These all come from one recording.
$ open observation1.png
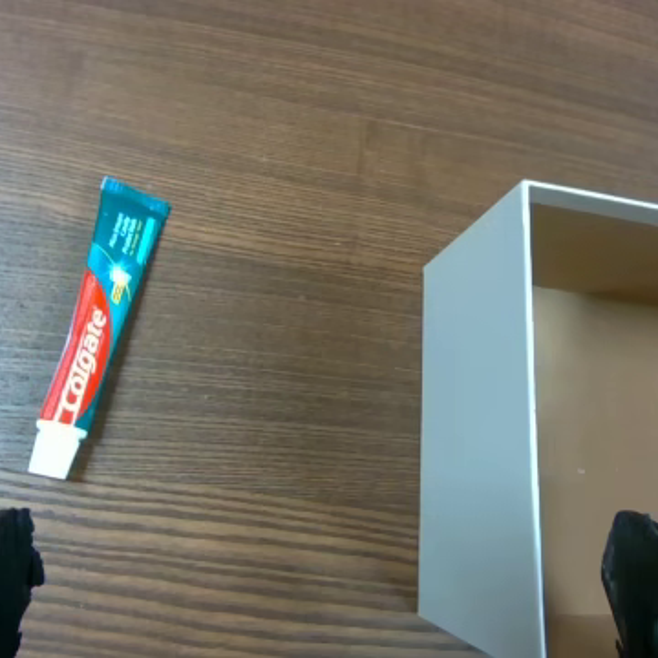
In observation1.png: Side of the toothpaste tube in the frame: left.
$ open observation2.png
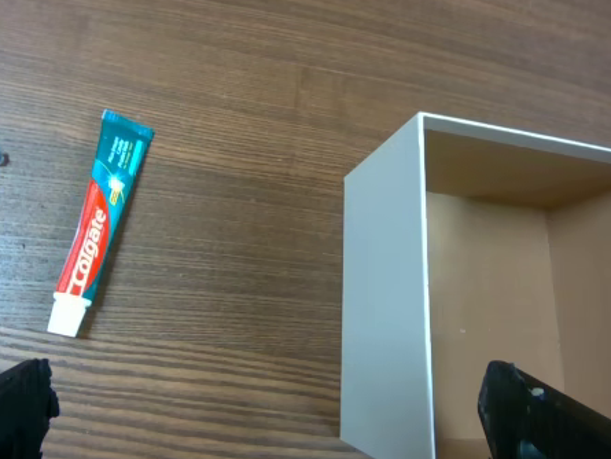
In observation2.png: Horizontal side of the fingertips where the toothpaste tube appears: left
